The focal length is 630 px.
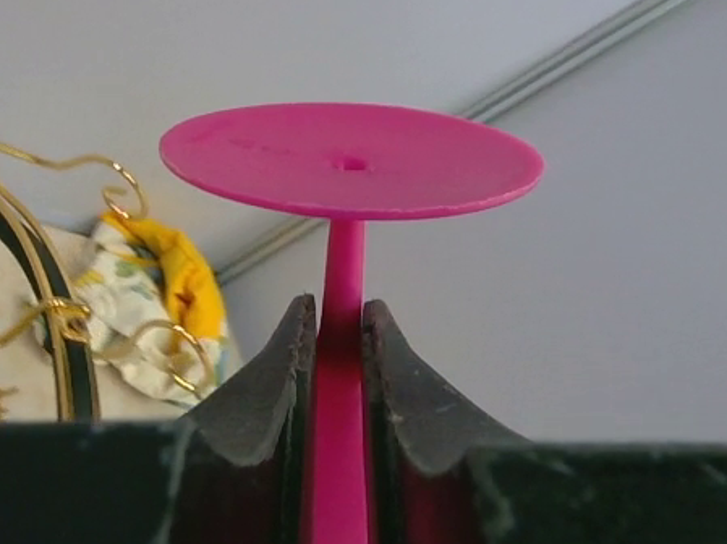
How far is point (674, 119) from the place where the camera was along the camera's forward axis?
852 millimetres

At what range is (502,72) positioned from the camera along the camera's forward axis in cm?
89.8

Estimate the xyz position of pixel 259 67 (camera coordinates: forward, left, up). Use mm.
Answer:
(675, 114, 224)

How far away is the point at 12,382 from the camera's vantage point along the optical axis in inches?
22.50

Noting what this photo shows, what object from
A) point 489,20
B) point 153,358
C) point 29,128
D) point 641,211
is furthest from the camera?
point 641,211

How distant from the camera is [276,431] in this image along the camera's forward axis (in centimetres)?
7.6

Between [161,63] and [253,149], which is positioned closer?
[253,149]

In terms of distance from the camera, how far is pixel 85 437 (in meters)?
0.034

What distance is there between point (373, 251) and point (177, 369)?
0.370m

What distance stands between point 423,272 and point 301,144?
0.819 meters

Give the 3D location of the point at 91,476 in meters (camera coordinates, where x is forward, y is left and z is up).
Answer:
(0.033, 0.014, -0.011)

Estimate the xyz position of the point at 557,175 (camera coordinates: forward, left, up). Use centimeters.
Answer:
(89.6, -27.4, 13.7)

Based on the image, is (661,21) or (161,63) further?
(661,21)

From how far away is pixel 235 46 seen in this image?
63.2 centimetres

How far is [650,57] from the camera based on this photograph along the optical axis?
87.8cm

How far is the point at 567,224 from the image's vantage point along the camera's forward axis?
87.9 cm

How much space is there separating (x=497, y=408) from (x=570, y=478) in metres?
0.870

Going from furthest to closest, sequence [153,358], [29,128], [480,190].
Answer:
[153,358]
[29,128]
[480,190]

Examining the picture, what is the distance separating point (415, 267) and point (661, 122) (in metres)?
0.392

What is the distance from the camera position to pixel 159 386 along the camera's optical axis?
0.701 meters

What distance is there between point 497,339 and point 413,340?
0.121 meters

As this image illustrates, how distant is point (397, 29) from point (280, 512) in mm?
721

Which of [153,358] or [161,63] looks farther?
[153,358]
